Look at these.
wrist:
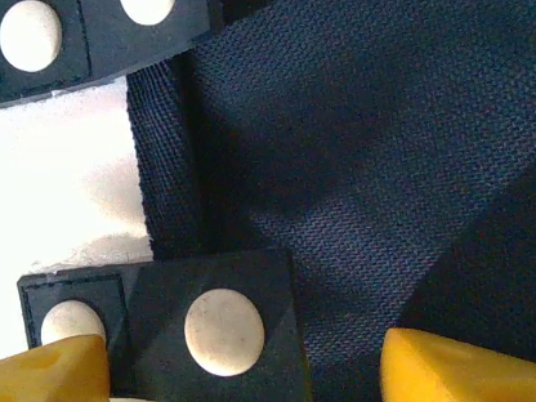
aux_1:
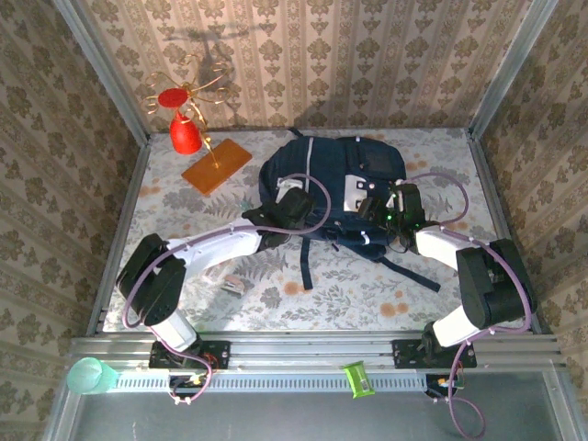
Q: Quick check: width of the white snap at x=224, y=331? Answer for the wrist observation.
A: 14 millimeters
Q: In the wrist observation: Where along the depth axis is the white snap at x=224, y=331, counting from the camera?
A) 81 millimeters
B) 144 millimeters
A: A
